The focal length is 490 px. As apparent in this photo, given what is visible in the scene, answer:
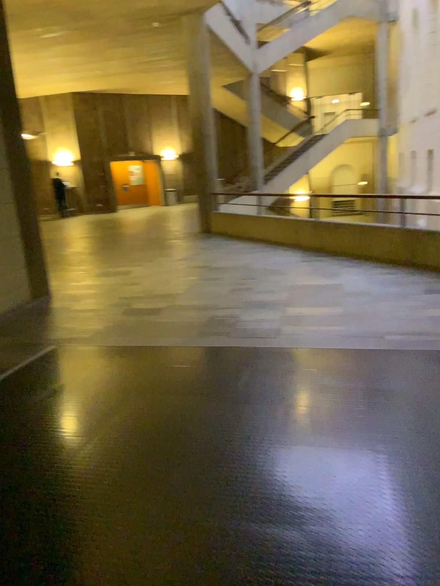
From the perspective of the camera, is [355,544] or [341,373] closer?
[355,544]

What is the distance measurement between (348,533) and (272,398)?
1243 mm

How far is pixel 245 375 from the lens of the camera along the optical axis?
3.45 m

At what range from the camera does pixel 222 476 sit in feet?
7.26

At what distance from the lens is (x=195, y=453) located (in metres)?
2.42

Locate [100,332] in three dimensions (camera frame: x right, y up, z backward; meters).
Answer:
(-1.15, -0.44, -4.72)

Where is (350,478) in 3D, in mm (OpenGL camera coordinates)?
(578, -844, -2135)

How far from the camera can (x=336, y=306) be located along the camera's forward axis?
4965 mm

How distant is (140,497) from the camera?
209cm

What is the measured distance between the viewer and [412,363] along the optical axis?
137 inches

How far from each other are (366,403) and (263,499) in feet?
3.62

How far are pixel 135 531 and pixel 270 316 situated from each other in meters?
3.18

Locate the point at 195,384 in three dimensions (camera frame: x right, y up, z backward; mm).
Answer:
(-166, -674, -3336)

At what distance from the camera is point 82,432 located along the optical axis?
106 inches

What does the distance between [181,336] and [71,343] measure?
1011mm

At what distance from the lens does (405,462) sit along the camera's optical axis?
2.23 meters

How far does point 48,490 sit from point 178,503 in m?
0.62

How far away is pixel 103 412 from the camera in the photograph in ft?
9.63

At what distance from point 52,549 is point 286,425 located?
132cm
